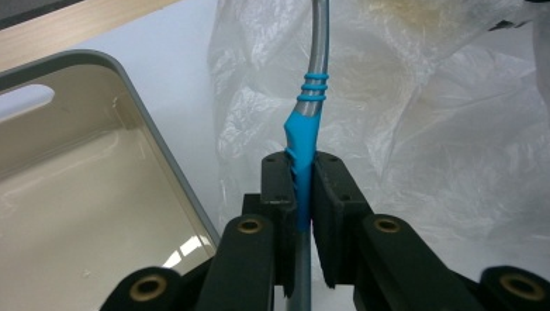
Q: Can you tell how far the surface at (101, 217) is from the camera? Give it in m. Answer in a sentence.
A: The camera is 0.255 m from the surface at (101, 217).
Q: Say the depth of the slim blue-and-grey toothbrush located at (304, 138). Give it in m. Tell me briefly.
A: 0.095 m from the camera.
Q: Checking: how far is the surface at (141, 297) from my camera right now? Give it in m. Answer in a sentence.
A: I'd say 0.053 m.
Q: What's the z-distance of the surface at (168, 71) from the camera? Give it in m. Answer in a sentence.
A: The surface at (168, 71) sits about 0.336 m away.
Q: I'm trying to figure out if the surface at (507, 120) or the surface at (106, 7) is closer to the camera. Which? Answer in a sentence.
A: The surface at (507, 120) is closer.
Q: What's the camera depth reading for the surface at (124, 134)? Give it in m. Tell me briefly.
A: Roughly 0.290 m from the viewpoint.
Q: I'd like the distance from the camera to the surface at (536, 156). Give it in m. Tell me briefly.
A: Depth: 0.321 m.
